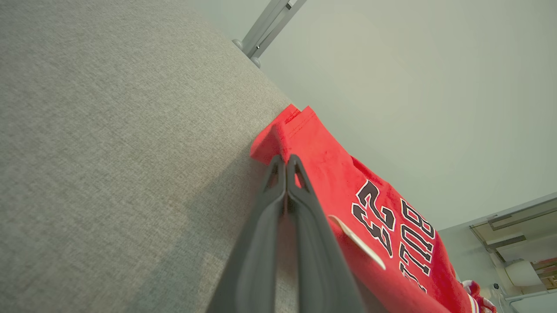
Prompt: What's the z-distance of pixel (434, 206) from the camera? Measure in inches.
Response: 29.3 inches

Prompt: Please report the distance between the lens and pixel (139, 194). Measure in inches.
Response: 4.6 inches

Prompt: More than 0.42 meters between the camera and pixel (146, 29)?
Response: no

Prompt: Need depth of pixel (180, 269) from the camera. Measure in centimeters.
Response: 11.2 centimeters

